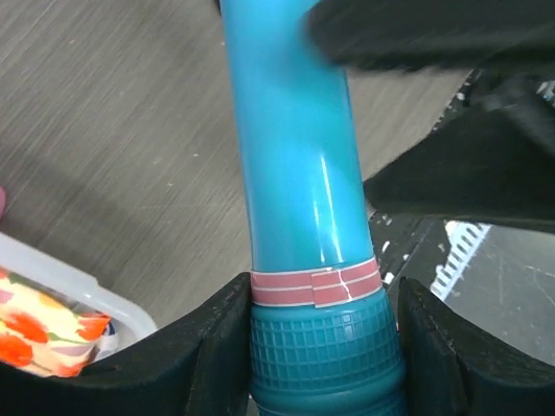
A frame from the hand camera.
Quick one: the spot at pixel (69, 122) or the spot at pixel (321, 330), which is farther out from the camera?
The spot at pixel (69, 122)
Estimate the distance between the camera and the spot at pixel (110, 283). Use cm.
40.4 cm
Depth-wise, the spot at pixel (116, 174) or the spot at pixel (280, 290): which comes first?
The spot at pixel (280, 290)
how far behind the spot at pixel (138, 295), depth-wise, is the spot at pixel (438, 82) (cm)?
6.3 cm
